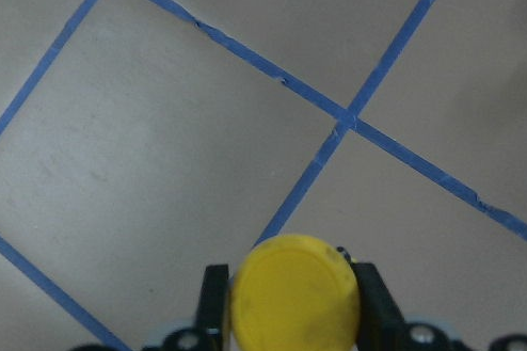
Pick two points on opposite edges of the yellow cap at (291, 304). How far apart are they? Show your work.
True span: about 3.6 cm
Endpoints: (232, 304), (358, 304)
Apparent span = 358 - 232 = 126 px
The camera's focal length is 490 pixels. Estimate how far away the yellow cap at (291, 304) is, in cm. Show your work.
Depth = focal length * true span / apparent span = 490 * 3.6 / 126 = 14.0 cm
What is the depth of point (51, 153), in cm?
41.0
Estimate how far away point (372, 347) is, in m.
0.131
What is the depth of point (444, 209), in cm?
35.2
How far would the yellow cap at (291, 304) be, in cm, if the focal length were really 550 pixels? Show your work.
Depth = focal length * true span / apparent span = 550 * 3.6 / 126 = 15.7 cm
